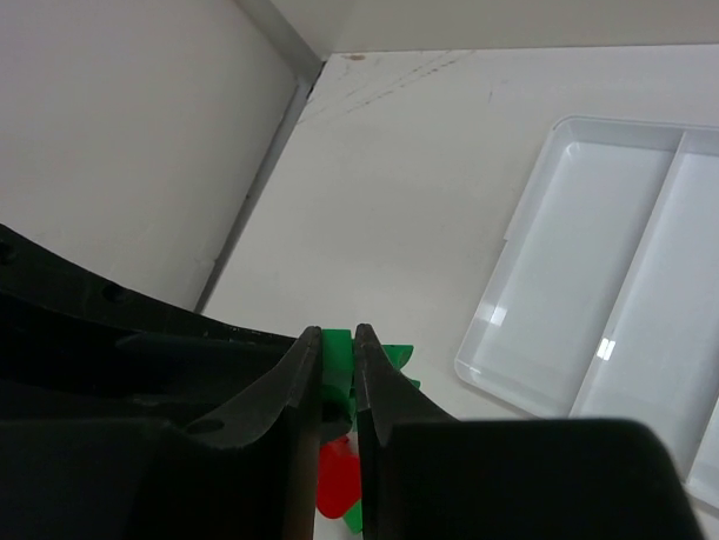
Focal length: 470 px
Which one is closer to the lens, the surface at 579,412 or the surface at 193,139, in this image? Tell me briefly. The surface at 579,412, it seems.
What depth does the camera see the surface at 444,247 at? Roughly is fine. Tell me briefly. That's 50 cm.
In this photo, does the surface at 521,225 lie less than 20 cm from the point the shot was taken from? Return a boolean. False
